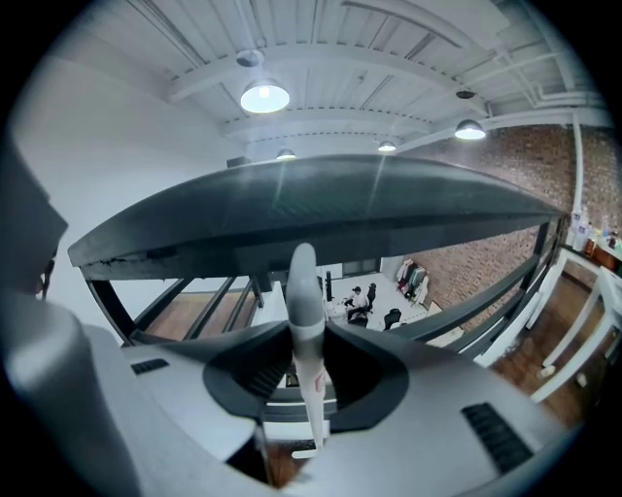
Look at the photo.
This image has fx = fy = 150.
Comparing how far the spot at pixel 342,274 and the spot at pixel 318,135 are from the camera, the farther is the spot at pixel 342,274.
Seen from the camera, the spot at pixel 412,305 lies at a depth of 4.47 meters.
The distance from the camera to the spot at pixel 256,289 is 1.15 meters.
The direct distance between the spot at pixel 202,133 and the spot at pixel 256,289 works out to 3.31 meters.
